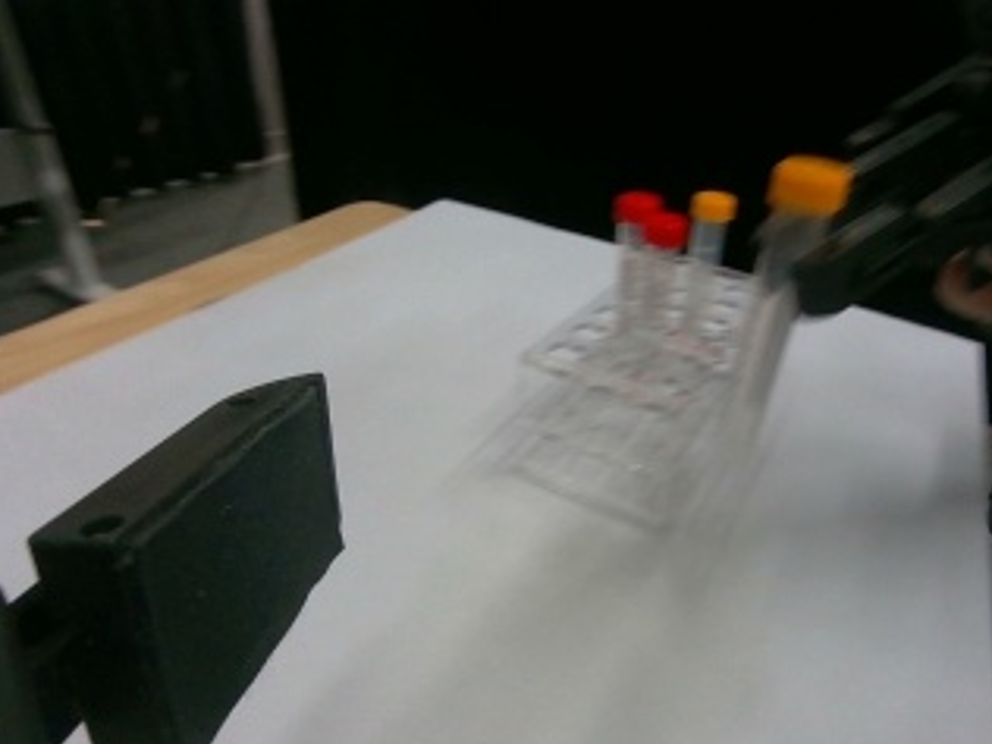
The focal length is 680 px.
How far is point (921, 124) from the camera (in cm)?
24.7
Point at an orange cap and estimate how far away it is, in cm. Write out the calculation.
Position in the image: (808, 180)
Endpoints: (769, 179), (847, 189)
Size in pixels = sqrt((847 - 769)^2 + (189 - 179)^2) = 79 px
Real size: about 2.2 cm
Depth = focal length * real size / size in pixels = 680 * 2.2 / 79 = 18.9 cm
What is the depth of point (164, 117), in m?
2.115
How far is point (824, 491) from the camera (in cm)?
36.5
